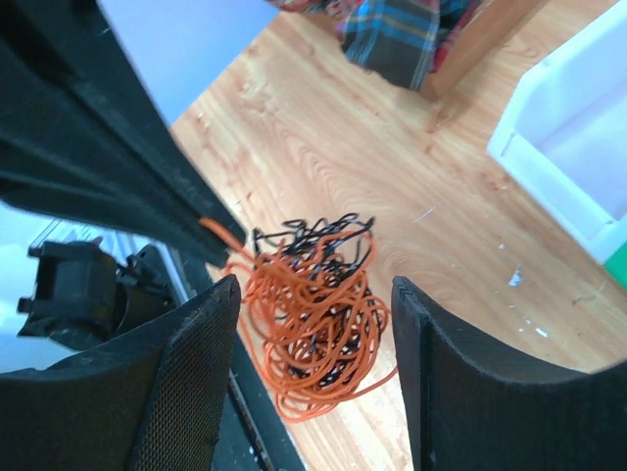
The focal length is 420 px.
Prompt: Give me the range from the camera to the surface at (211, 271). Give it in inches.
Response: 18.7 in

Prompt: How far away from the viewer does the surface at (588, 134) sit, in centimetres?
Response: 31.8 cm

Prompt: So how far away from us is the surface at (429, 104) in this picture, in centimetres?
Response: 40.5 cm

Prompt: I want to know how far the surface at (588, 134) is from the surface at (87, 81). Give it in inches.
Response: 13.7 in

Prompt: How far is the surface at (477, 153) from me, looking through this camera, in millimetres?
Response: 362 mm

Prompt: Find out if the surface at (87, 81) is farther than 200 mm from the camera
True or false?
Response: False

